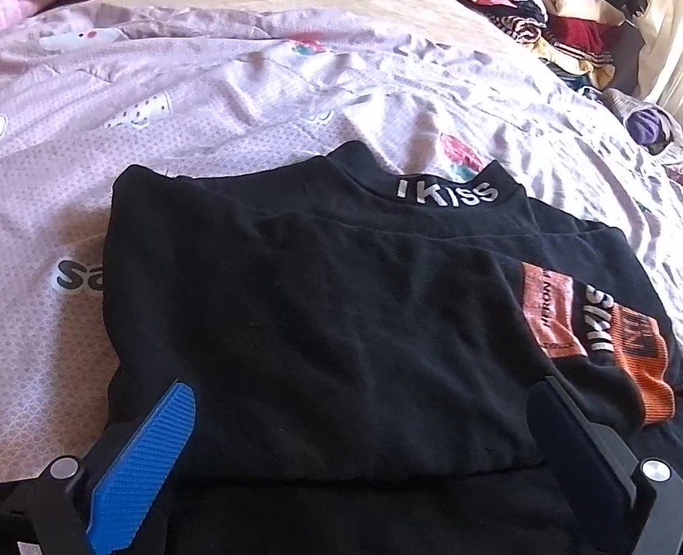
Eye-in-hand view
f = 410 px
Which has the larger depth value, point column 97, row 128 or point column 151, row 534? point column 97, row 128
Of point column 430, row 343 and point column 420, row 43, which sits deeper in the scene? point column 420, row 43
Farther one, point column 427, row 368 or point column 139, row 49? point column 139, row 49
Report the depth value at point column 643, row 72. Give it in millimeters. roughly 1307 mm
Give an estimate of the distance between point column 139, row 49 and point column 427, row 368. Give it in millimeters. roughly 428 mm
